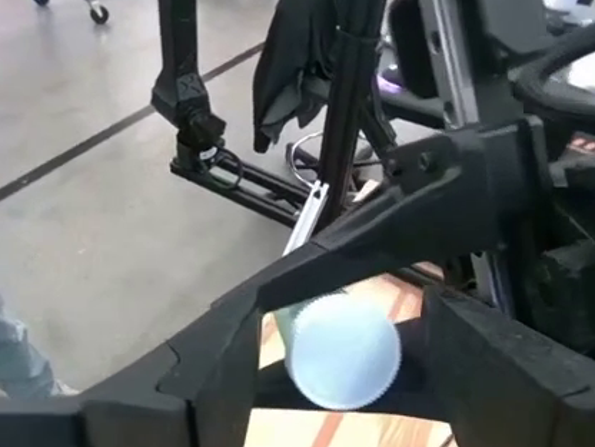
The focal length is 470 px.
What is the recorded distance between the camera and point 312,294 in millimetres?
123

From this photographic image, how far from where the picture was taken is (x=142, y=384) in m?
0.062

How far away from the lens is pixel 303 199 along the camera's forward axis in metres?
0.692

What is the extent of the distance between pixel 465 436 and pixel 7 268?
1757 mm

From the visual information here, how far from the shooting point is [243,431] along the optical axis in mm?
88

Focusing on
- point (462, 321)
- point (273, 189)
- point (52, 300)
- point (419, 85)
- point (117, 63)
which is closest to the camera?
point (462, 321)

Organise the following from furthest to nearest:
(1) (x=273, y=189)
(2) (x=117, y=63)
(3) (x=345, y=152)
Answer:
1. (2) (x=117, y=63)
2. (1) (x=273, y=189)
3. (3) (x=345, y=152)

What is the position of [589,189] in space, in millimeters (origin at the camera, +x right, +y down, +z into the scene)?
(71, -8, 112)

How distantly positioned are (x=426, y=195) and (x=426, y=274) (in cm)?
54.9

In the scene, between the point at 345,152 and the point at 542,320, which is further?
the point at 345,152

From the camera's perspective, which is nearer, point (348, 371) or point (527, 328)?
point (527, 328)

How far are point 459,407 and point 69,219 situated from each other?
185.2 centimetres

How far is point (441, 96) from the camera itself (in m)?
0.141

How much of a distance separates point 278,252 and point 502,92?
1.586m

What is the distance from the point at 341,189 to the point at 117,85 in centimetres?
222.3

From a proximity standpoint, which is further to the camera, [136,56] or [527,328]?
[136,56]

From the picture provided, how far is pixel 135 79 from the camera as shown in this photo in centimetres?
251.4

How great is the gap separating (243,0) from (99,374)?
3126mm

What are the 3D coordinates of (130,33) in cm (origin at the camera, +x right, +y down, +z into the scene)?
(-105.6, -120.0, 293.0)

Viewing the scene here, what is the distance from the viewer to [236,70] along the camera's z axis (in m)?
2.720

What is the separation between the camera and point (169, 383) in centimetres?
6.2

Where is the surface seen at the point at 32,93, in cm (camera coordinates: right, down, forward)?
(-132.7, -64.7, 230.7)

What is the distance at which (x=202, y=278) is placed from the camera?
158.3cm
